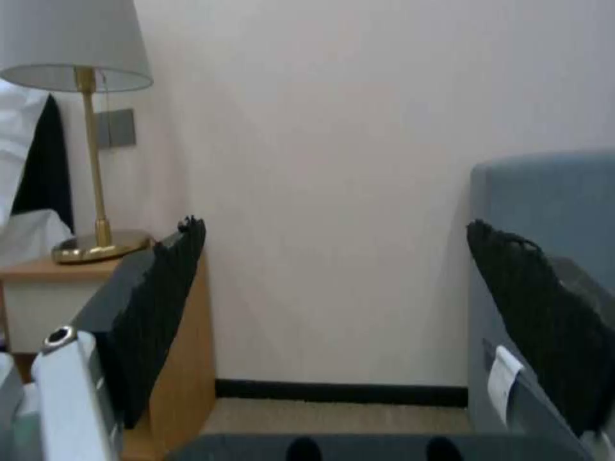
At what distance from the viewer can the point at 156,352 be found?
8.8 cm

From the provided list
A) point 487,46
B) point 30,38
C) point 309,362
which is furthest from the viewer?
point 309,362

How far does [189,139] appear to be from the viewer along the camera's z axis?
1.02 meters

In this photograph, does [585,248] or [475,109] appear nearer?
[585,248]

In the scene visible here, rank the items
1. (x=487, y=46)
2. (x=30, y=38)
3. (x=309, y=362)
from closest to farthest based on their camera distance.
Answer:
1. (x=30, y=38)
2. (x=487, y=46)
3. (x=309, y=362)

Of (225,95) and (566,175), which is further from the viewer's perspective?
(225,95)

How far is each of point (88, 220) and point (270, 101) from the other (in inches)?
28.46

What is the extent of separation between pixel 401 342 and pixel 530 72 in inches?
26.57

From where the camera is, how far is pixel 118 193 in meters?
1.08

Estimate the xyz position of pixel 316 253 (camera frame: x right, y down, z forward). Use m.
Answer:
(0.025, 0.054, 0.997)

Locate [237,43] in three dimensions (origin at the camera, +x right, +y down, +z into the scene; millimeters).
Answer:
(-218, -432, 963)

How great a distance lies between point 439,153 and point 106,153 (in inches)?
42.65

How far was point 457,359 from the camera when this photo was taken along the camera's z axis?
0.97 metres

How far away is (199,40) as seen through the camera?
0.98 metres

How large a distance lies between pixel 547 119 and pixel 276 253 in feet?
2.70

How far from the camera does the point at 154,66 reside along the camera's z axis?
1014 millimetres

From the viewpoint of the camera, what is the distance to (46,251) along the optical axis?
3.234ft

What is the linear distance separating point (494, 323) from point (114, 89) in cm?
110.4

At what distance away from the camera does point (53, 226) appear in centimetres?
102.8

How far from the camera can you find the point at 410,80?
89.9cm

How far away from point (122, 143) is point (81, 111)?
0.525 ft

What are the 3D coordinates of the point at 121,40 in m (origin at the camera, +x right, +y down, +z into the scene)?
(-0.465, -0.353, 0.775)
